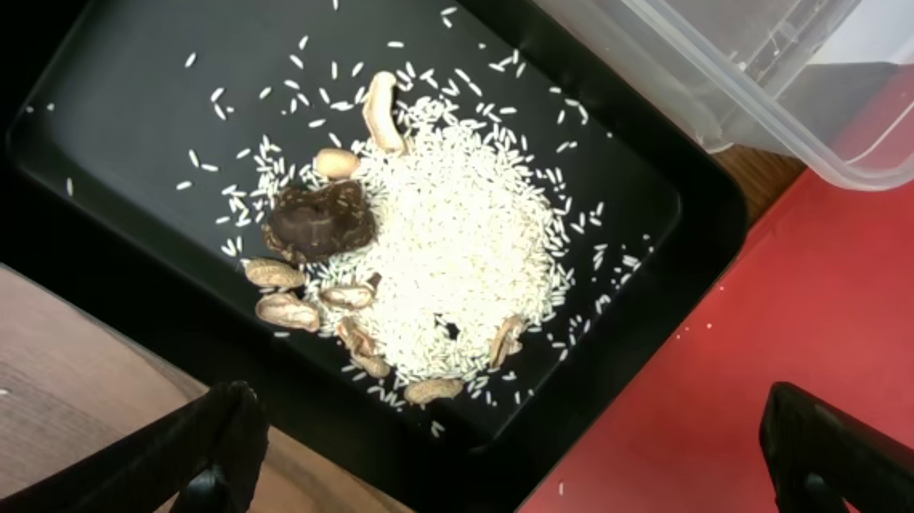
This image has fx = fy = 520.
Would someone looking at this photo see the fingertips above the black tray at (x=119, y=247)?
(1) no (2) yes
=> 1
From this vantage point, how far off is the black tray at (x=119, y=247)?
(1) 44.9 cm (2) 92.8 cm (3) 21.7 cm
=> 3
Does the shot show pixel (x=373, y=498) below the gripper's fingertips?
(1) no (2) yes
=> 2
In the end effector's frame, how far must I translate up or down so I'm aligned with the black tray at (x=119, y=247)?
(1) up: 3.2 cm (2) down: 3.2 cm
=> 2
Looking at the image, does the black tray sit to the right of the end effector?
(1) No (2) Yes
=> 1
